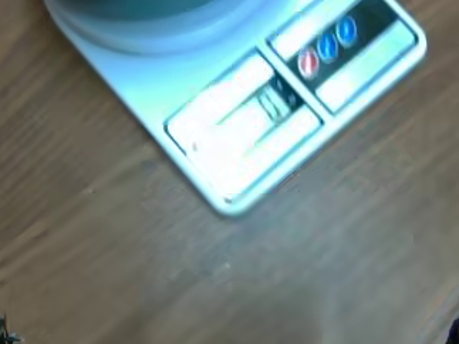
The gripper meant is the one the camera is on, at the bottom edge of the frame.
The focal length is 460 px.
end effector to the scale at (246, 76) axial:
17.6 centimeters
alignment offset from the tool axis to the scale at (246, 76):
right 0.7 centimeters, up 1.2 centimeters
